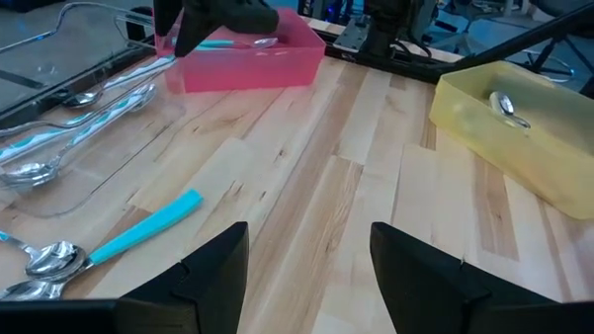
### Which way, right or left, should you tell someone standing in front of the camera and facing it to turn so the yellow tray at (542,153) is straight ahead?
Left

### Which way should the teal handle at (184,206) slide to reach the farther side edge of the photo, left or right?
Right

